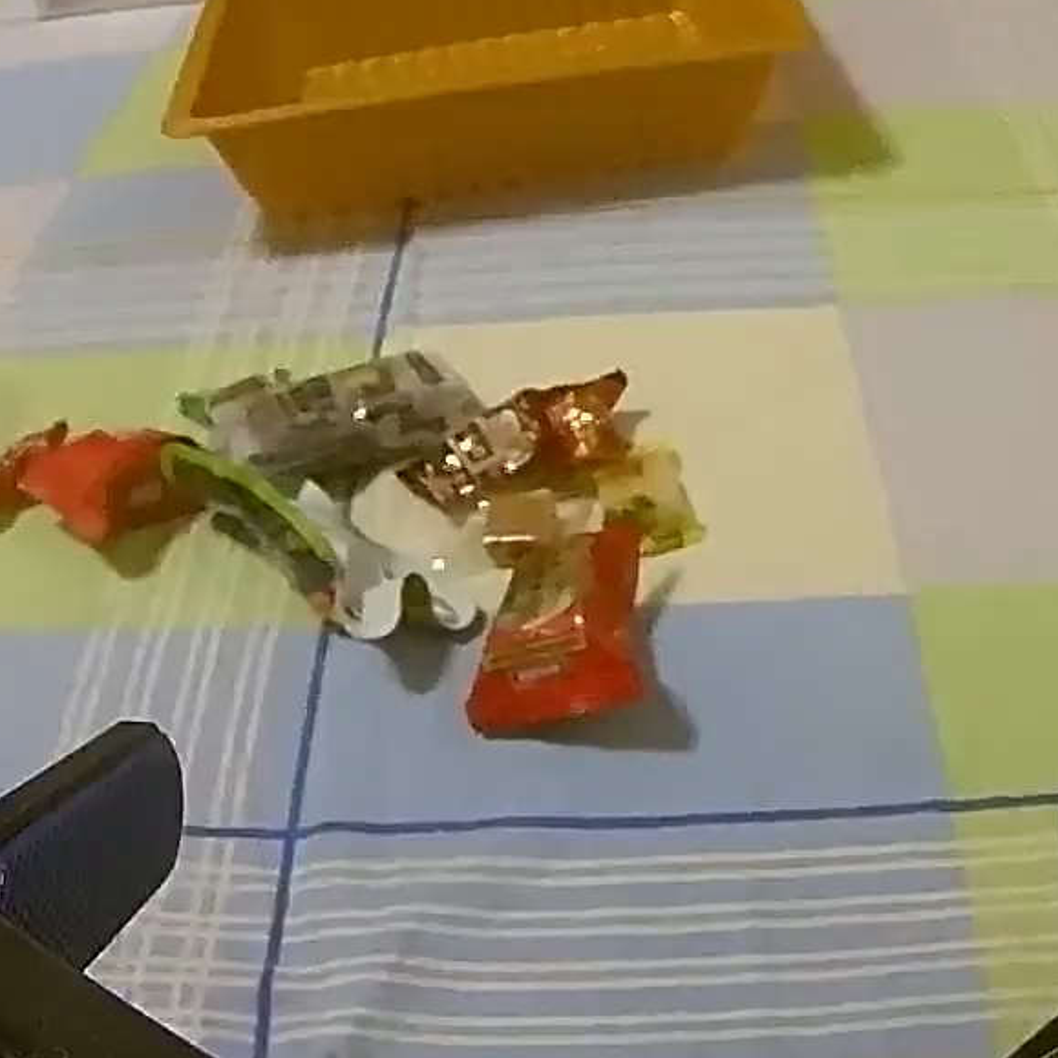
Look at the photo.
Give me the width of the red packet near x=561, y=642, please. 1.6 in
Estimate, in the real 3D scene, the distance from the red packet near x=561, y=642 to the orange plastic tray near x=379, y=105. 10.6 in
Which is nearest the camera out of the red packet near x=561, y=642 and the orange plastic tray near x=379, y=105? the red packet
